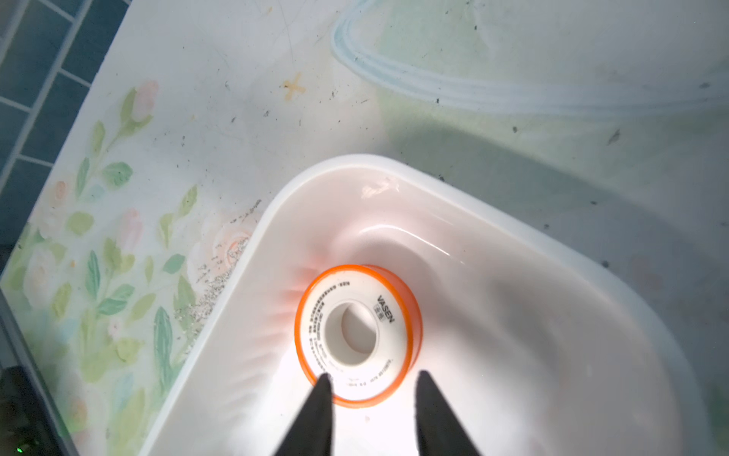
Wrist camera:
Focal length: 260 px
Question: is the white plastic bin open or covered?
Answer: It's open, with no lid on it.

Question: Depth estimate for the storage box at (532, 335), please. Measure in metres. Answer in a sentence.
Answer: It's 0.134 m away.

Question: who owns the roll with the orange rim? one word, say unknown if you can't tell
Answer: Unknown

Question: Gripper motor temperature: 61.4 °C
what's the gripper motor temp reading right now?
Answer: The gripper motor temperature reads 61.4 °C.

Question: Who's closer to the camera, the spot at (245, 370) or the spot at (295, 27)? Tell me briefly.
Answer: The spot at (245, 370), I think.

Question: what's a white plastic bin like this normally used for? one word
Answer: Storage

